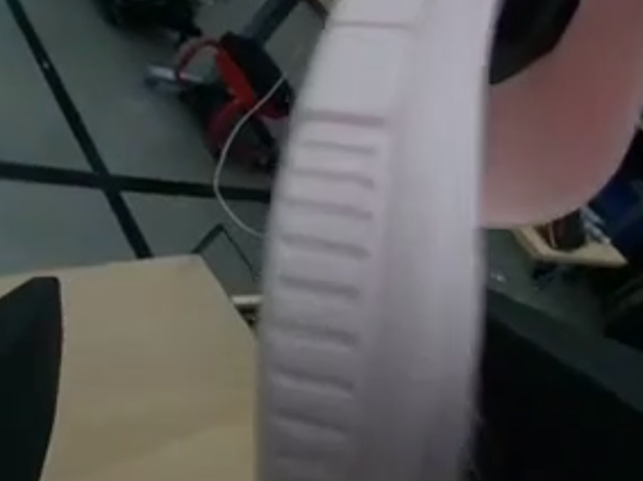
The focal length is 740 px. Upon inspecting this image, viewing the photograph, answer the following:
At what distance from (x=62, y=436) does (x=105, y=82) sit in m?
2.65

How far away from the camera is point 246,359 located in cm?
49.7

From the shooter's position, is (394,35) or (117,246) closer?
(394,35)

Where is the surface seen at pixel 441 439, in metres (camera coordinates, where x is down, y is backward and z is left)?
(0.024, -0.094, -0.014)

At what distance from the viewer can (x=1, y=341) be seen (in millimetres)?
78

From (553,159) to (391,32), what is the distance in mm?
111

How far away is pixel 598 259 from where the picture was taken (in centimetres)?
239.1

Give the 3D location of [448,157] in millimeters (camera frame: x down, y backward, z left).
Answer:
(-10, -94, -15)

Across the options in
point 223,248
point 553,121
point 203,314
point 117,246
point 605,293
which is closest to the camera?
point 553,121

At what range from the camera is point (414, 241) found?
0.299 ft

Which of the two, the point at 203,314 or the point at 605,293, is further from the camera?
the point at 605,293

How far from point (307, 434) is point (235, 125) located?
3016 mm

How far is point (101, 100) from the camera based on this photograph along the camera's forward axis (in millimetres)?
2672

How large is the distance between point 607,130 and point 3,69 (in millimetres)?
2501

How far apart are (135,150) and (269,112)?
2.194 ft

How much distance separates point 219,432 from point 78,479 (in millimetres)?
106

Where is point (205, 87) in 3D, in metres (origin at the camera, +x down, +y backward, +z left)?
(-0.682, -3.214, 0.515)

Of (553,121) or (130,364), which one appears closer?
(553,121)

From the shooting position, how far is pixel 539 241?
2175 mm

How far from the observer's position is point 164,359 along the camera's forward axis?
1.441ft

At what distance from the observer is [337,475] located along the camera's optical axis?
0.10m

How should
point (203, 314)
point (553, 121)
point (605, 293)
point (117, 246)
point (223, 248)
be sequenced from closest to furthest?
point (553, 121), point (203, 314), point (117, 246), point (223, 248), point (605, 293)

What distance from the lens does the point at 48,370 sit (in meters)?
0.09
